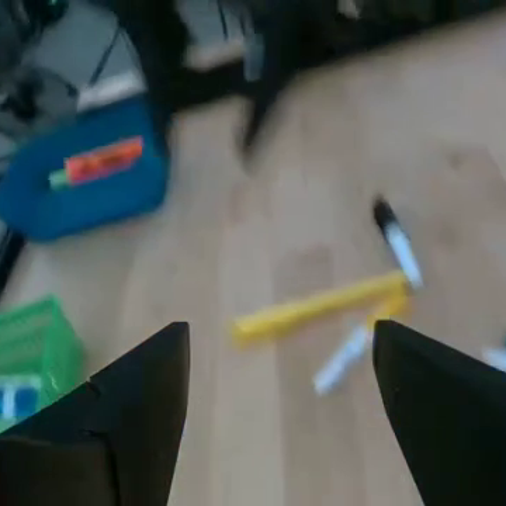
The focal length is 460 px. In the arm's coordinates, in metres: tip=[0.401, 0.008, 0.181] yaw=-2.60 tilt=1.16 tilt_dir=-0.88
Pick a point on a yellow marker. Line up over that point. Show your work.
Yellow marker: pixel (323, 309)
Spot straight below the gripper: below the image
Error right in the image: about -0.006 m
Error up in the image: about 0.143 m
Image right, in the arm's axes = (cos(yaw), sin(yaw)) = (cos(-2.60), sin(-2.60)) = (-0.857, -0.516)
Image up, in the arm's axes = (-sin(yaw), cos(yaw)) = (0.516, -0.857)
Move = error right * image right + error up * image up = -0.006 * (-0.857, -0.516) + 0.143 * (0.516, -0.857) = (0.079, -0.119) m
Goal = tip + move = (0.401, 0.008) + (0.079, -0.119) = (0.480, -0.111) m
Distance to move = sqrt(0.079^2 + (-0.119)^2) = 0.143 m
Lined up already (within 0.02 m)? 0.143 >= 0.02, so no
